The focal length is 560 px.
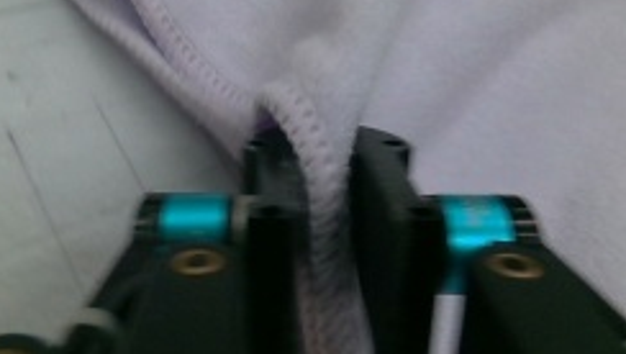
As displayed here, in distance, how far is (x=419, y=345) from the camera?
8.1cm

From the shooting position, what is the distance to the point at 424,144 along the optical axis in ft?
0.444

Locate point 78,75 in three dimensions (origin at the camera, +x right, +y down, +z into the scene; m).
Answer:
(-0.054, -0.023, 0.123)

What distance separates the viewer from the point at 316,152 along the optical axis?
0.095 meters

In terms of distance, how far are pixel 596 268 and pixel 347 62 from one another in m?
0.074

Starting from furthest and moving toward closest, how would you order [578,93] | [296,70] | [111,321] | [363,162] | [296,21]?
[578,93], [296,21], [296,70], [363,162], [111,321]

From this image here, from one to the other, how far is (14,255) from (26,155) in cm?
2.2

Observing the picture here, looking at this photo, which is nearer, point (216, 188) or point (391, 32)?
point (216, 188)

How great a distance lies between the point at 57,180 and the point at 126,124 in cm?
2.0

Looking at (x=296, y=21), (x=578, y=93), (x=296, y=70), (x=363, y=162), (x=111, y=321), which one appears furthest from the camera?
(x=578, y=93)

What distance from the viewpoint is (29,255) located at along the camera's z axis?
100 mm

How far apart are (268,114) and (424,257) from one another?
0.040 metres

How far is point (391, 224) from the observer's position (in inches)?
3.05

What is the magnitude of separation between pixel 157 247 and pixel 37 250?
40 millimetres

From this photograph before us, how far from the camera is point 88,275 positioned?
0.336ft

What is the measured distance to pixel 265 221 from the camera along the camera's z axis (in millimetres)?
78

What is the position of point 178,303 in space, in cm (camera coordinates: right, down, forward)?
(-1.5, 1.4, 6.1)

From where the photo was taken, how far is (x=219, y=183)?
11.0cm

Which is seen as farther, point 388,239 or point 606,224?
point 606,224

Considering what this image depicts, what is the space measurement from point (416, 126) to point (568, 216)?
0.140ft

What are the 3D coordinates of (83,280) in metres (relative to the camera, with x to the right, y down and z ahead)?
(-0.043, 0.019, 0.102)

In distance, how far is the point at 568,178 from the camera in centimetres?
14.9

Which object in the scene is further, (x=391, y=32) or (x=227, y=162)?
(x=391, y=32)
